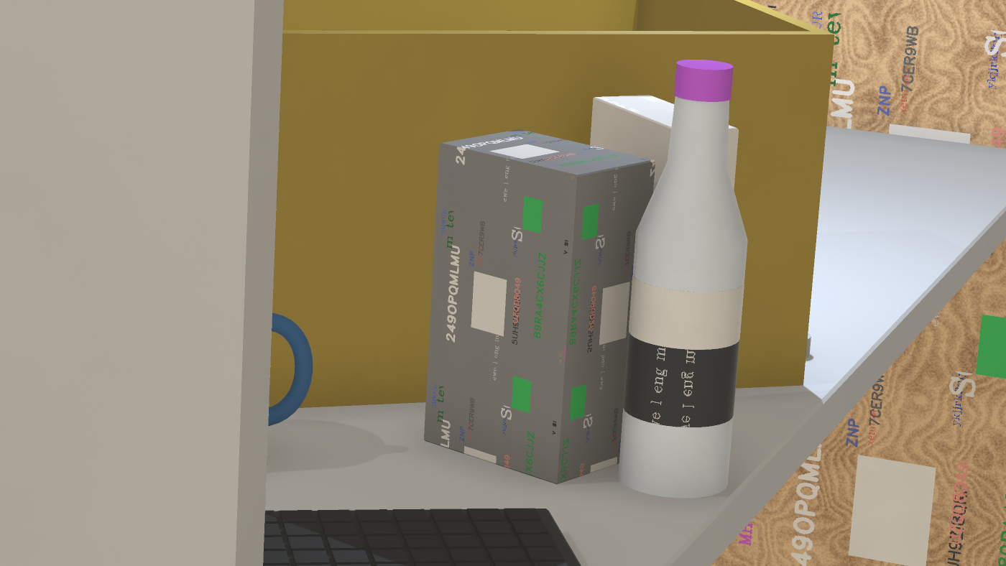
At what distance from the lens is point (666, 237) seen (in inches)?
55.51

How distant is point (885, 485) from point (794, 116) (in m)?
0.992

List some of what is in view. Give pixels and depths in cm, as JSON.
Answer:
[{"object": "bottle", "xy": [686, 303], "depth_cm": 141.3}]

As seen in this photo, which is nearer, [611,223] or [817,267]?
[611,223]

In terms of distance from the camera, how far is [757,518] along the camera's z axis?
2.594 m

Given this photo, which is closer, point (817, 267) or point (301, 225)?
point (301, 225)

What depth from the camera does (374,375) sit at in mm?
1567

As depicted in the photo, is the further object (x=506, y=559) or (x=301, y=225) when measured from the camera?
(x=301, y=225)

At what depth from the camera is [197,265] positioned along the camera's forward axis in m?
0.801

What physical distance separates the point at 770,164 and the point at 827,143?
80.3 centimetres

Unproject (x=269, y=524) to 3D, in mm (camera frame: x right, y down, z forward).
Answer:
(-114, 119, 1315)

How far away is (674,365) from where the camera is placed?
1.422 m

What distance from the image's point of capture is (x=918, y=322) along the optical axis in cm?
189.0

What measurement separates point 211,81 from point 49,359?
10.7 cm

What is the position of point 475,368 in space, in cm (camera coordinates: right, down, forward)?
(-1.5, 4.7, 147.6)

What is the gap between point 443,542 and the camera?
1311mm

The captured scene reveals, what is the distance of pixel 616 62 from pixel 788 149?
0.418ft

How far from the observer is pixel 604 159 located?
4.758 feet
